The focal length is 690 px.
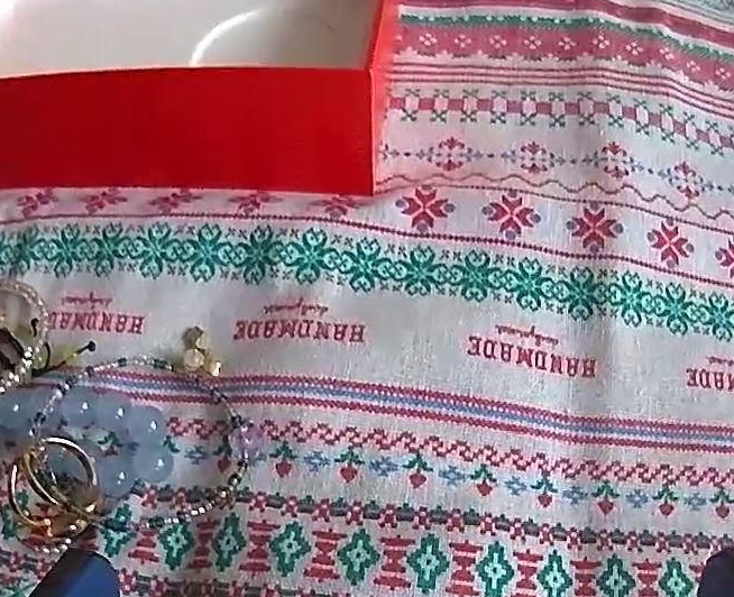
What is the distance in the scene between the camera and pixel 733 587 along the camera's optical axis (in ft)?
0.274

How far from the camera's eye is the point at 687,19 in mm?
295

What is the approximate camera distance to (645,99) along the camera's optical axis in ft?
0.867

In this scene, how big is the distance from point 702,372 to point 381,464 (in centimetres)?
11.1

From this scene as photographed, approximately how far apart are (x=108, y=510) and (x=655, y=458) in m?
0.172

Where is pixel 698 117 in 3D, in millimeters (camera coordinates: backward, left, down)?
(-265, -140, -80)

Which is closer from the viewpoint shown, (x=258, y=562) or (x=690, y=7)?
(x=258, y=562)

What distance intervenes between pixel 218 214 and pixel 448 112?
10.1 cm

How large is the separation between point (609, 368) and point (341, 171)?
11.2 centimetres

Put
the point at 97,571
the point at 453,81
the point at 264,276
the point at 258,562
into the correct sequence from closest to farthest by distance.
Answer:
the point at 97,571 → the point at 258,562 → the point at 264,276 → the point at 453,81

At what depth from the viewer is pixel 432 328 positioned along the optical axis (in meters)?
0.217

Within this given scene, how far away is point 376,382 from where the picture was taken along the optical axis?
21.0 centimetres

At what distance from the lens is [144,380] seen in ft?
0.716

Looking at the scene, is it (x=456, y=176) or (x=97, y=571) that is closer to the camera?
(x=97, y=571)

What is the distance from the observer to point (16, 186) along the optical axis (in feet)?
0.845

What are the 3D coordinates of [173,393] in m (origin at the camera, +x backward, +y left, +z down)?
(-0.217, 0.063, 0.030)

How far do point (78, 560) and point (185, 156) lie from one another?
167 millimetres

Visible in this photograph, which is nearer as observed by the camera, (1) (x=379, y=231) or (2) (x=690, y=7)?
(1) (x=379, y=231)

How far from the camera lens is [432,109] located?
0.895 feet

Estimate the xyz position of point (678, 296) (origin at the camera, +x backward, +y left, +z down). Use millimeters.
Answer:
(-227, -110, -2)

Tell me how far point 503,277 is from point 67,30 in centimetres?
20.0

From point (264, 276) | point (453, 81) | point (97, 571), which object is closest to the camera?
point (97, 571)

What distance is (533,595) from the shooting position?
17.7 centimetres
